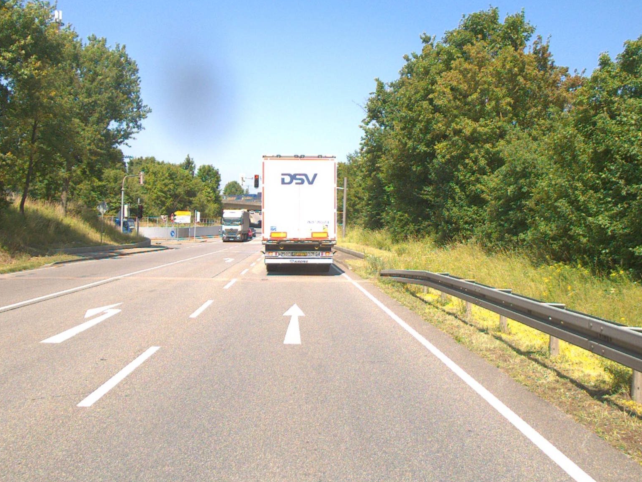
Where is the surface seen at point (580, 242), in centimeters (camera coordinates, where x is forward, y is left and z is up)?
(1613, -617, -3)

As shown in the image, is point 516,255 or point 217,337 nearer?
point 217,337

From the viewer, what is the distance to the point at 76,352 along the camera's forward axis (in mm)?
8325

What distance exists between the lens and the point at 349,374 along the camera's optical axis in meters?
7.35

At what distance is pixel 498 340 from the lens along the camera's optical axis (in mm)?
9159

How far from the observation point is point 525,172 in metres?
21.5

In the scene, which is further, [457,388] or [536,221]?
[536,221]

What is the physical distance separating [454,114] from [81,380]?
24700 millimetres

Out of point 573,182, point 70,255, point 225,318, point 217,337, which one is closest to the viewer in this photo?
point 217,337

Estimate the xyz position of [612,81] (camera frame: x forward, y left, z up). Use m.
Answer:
(15.70, -6.76, 3.52)

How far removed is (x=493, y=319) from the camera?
38.3 ft

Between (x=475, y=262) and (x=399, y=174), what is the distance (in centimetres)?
2071

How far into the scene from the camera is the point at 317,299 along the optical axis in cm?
1508

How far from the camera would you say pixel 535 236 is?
18384 millimetres

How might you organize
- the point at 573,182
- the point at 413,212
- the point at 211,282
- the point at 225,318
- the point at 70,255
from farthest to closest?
1. the point at 413,212
2. the point at 70,255
3. the point at 211,282
4. the point at 573,182
5. the point at 225,318

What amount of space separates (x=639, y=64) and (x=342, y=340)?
1027 cm

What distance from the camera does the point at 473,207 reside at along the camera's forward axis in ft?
89.5

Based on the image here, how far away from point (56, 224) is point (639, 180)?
3263 cm

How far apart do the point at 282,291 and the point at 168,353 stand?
8649 millimetres

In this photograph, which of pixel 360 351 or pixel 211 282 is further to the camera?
pixel 211 282

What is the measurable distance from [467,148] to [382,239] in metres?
13.9

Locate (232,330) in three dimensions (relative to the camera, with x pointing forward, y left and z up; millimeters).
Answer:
(10444, 1363, -1318)

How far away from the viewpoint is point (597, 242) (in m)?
15.4
